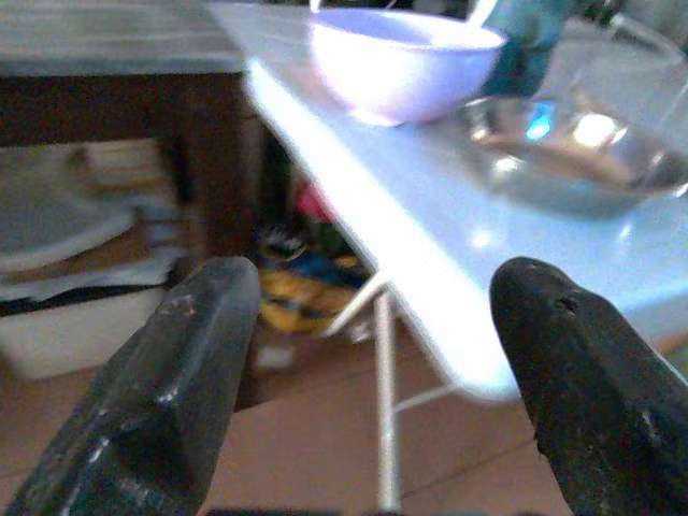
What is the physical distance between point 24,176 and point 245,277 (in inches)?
41.37

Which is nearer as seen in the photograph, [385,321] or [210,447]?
[210,447]

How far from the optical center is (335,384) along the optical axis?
0.933 m

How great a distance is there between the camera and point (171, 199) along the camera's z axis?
37.33 inches

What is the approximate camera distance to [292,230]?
38.29 inches

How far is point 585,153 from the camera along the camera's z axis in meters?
0.306

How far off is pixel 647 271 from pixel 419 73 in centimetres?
17.2

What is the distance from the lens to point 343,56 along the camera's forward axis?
0.291m

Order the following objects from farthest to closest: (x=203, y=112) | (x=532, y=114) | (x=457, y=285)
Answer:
(x=203, y=112) > (x=532, y=114) > (x=457, y=285)

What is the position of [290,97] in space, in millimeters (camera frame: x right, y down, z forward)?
(-48, -137, 369)

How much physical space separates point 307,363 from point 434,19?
757 mm

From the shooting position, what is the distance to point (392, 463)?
28.38 inches

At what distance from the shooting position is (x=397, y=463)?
818 mm

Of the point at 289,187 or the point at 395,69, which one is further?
the point at 289,187

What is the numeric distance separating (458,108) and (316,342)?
30.81 inches

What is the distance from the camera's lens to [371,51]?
27.3 centimetres

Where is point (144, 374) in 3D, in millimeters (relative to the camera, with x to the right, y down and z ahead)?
(-28, 16, 60)

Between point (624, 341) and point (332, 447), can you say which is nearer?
point (624, 341)

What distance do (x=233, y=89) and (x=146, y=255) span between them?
1.589ft

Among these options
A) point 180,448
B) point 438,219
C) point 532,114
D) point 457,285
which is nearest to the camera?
point 180,448

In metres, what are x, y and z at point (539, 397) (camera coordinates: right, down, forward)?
(0.034, 0.025, 0.078)

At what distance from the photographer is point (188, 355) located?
2.48 inches

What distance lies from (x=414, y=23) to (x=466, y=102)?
0.373 feet
